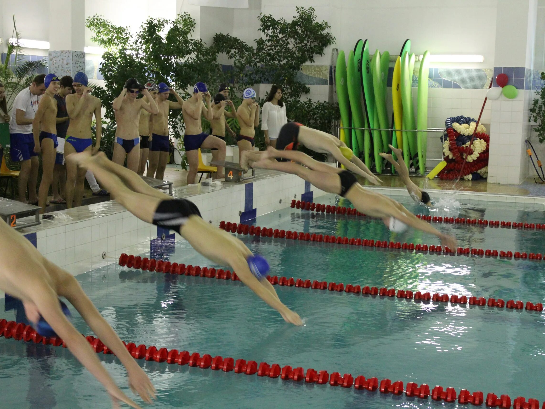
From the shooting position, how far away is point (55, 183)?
24.9 feet

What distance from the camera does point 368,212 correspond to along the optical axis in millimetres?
4858

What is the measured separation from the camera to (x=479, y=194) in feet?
36.3

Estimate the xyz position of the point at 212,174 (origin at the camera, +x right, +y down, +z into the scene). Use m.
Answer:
(-0.99, -0.50, 10.34)

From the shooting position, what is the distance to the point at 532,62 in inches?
513

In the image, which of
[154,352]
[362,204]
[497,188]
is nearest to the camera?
[154,352]

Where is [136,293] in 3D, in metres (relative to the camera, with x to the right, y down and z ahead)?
(-1.19, 0.78, 5.46)

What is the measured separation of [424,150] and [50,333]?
11.6 m

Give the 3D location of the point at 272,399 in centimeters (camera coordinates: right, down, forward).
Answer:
(0, 111, 358)

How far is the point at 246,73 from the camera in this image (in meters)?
13.7

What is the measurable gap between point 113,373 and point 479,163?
35.1 ft

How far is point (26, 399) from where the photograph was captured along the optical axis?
3431 millimetres

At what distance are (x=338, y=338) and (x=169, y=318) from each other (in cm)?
131

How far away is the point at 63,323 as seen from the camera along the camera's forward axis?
90.5 inches

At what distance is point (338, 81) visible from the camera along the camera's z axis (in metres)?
13.2

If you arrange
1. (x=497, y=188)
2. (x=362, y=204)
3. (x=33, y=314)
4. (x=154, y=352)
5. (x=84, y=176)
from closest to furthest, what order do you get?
(x=33, y=314), (x=154, y=352), (x=362, y=204), (x=84, y=176), (x=497, y=188)

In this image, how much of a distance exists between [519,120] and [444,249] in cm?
602

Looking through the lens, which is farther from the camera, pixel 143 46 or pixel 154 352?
pixel 143 46

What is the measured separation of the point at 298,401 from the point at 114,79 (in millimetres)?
8244

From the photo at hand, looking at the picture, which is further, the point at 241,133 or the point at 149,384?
the point at 241,133

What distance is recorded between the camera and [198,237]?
11.4 ft

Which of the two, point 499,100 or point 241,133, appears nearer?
point 241,133

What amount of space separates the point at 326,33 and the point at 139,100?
6.98m
